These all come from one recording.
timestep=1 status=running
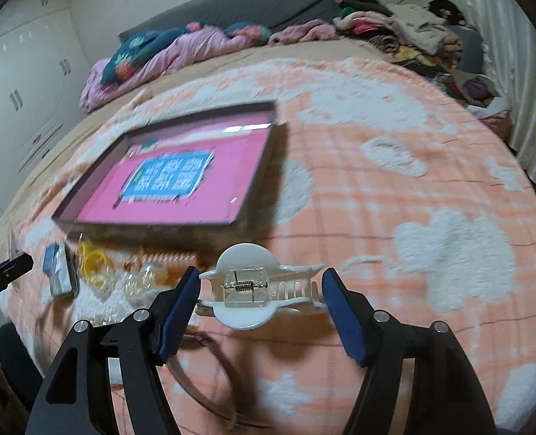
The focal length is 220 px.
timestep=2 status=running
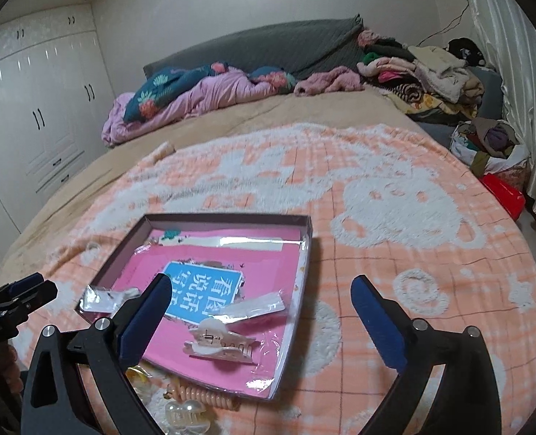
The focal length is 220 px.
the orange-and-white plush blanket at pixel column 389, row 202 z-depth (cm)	33.1
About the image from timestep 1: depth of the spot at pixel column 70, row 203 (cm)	24.3
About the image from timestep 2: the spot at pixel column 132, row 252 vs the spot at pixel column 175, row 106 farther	spot at pixel column 175, row 106
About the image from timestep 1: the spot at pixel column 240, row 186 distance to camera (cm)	22.7
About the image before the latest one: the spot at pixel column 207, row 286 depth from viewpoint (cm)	15.5
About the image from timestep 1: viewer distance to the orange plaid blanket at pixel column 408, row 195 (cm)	17.8
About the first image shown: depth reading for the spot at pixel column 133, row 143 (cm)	36.1
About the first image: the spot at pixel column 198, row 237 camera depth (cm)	16.0
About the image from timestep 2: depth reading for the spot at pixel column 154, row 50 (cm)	169.4
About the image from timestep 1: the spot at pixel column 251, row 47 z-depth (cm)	114.6
